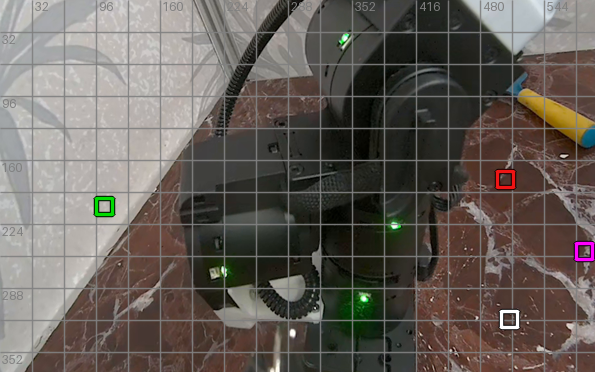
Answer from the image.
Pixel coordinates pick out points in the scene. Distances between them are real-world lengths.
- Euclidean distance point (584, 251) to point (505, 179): 10.0 centimeters
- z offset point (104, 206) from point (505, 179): 14.5 centimeters
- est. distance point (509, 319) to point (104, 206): 52.0 centimeters
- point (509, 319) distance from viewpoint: 37.7 centimeters
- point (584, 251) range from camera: 39.8 centimeters
